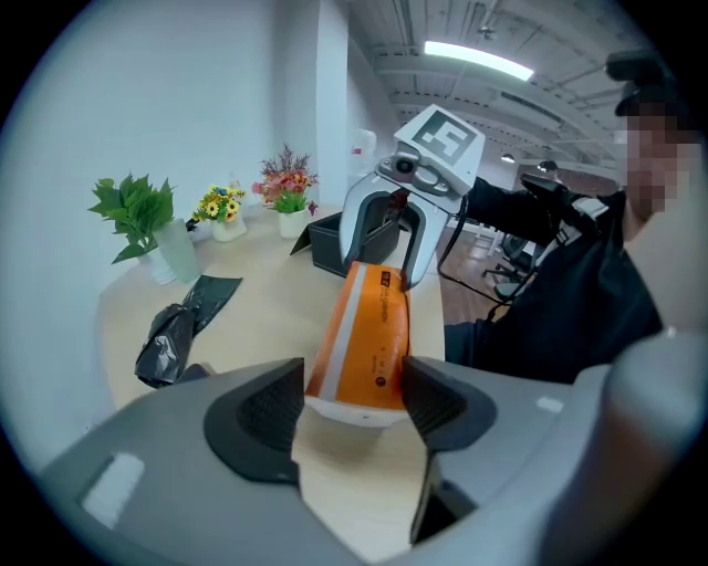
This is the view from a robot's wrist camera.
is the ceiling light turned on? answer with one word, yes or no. yes
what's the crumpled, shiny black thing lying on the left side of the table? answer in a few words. a black plastic bag
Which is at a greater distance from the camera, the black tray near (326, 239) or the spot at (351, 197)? The black tray near (326, 239).
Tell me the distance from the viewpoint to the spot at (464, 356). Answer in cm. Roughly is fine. 45 centimetres.
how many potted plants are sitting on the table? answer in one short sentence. there are three potted plants on the table.
